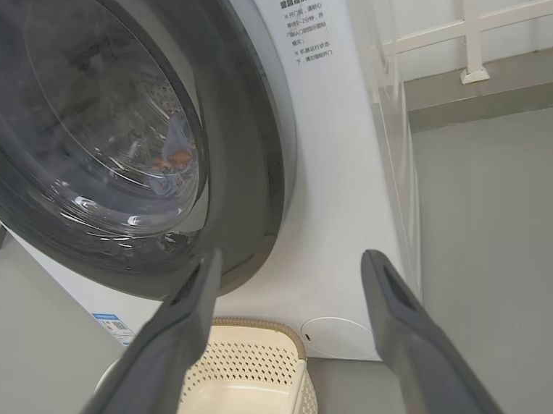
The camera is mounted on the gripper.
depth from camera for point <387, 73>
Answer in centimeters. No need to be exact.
The depth is 37 cm.
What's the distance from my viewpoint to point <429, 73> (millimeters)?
Estimated at 871 mm.
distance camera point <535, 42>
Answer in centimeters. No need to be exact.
Roughly 82 cm.
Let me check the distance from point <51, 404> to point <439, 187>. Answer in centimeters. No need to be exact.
About 87 cm apart.
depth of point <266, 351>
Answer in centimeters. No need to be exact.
The depth is 50 cm.
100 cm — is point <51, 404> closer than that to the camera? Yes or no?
yes
